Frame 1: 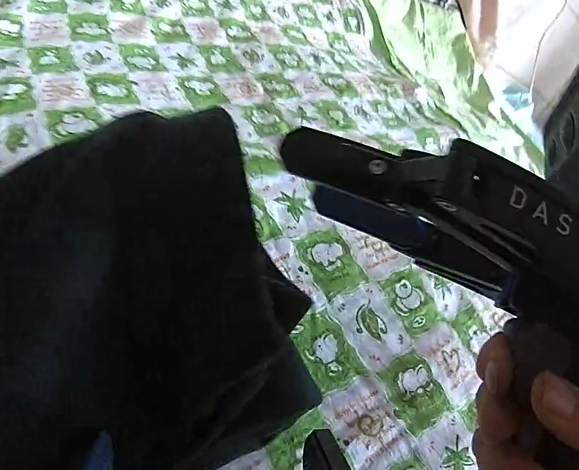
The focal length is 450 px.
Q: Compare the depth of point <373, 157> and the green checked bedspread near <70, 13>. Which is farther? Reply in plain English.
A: Probably the green checked bedspread near <70, 13>.
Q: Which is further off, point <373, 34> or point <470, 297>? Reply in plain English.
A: Farther: point <373, 34>
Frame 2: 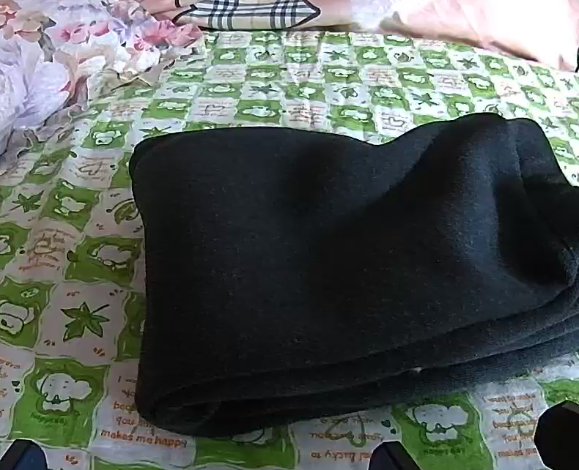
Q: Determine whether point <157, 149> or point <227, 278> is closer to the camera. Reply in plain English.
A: Point <227, 278>, I think.
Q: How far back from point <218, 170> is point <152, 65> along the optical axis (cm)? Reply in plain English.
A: That's about 27.7 centimetres.
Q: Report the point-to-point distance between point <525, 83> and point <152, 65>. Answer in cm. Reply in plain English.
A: It's about 44.5 centimetres.
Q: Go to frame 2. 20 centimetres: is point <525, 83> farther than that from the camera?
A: Yes
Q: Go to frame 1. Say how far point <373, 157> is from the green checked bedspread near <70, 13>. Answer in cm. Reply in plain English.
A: About 34.4 centimetres, straight-line.
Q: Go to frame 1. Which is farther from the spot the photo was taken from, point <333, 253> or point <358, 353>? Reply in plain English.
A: Point <333, 253> is more distant.
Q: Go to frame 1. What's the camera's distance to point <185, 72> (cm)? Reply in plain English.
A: It's about 37.6 centimetres away.
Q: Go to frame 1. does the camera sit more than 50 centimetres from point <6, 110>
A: No
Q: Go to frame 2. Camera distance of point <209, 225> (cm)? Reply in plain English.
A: It's 17.1 centimetres away.
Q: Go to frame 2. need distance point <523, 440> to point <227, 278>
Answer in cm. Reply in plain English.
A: Somewhere around 14.3 centimetres.
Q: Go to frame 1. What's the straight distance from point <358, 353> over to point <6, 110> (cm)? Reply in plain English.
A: I get 26.8 centimetres.
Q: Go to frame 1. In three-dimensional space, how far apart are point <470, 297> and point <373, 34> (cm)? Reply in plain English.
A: Around 44.7 centimetres, point to point.
